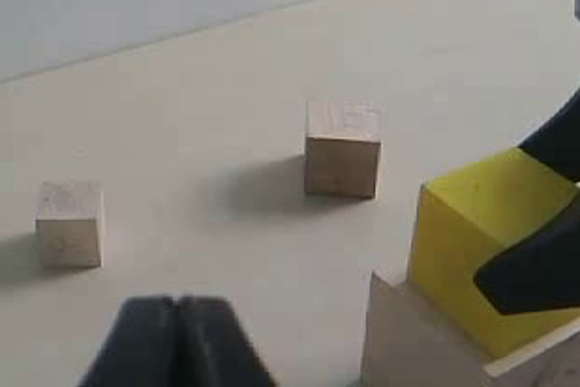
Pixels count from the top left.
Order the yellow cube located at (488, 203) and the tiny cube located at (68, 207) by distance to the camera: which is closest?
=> the yellow cube
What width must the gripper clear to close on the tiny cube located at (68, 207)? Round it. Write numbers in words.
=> four centimetres
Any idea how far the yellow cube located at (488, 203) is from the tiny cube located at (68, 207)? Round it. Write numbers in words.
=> twenty-seven centimetres
